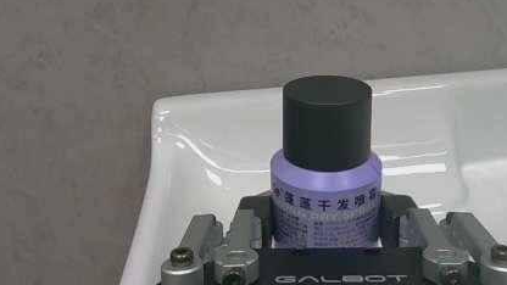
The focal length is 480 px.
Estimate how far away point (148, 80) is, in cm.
32.6
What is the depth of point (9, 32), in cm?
30.1
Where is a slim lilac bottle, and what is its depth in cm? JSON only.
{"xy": [327, 172], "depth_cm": 17.8}
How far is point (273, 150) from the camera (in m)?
0.32
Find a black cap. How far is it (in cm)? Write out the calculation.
Position in the image: (327, 109)
Opposite edges: (283, 123), (369, 123)
Apparent span = 369 − 283 = 86 px
Physical span ≈ 3.3 cm
Depth = focal length × physical span ÷ apparent span = 480 × 3.3 ÷ 86 = 18.4 cm
